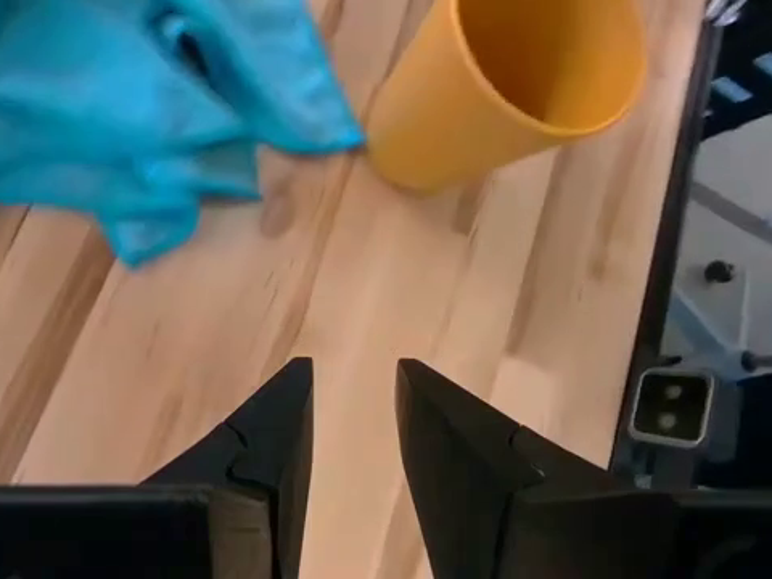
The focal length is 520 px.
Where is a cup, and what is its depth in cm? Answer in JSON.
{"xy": [517, 74], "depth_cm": 27.4}
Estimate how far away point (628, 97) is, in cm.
21.7
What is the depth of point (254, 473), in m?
0.060
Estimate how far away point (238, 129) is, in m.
0.259
